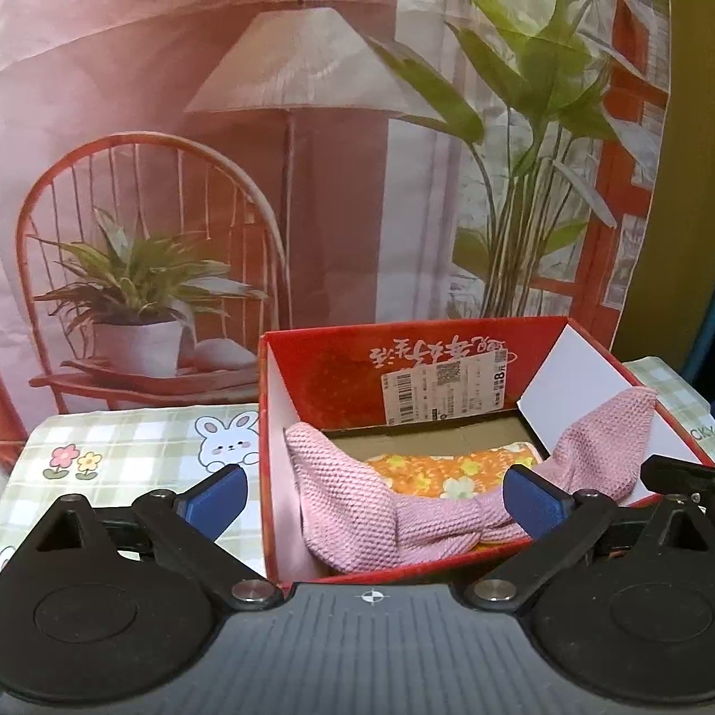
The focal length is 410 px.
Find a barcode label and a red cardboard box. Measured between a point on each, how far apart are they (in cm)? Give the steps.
Barcode label: at (447, 396), depth ≈ 41.2 cm
Red cardboard box: at (337, 380), depth ≈ 37.7 cm
Gap across the image ≈ 11.1 cm
Depth gap = 41.2 - 37.7 = 3.5 cm
Distance = √(gap across the image² + depth gap²) = √(11.1² + 3.5²) = 11.6 cm
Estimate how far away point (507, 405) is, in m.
0.442
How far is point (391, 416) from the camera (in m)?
0.412
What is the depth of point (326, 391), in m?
0.382
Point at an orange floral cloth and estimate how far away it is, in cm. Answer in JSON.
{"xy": [436, 473], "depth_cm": 37.1}
